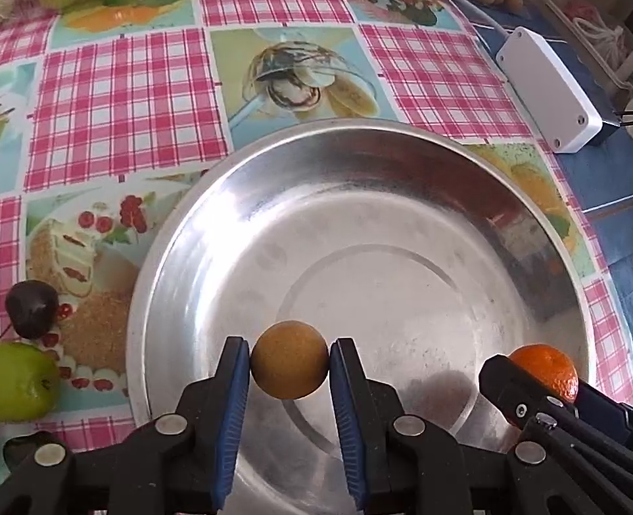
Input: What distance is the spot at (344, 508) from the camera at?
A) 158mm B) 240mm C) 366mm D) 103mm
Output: A
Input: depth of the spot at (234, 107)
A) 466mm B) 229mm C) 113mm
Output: B
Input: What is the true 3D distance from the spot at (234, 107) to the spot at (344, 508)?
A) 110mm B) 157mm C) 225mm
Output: C
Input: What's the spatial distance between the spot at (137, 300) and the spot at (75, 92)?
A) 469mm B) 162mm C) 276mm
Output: B
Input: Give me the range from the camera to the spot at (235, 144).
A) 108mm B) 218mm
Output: B
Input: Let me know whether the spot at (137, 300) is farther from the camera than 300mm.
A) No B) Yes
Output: A
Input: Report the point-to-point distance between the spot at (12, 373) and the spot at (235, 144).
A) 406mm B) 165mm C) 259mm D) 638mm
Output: B
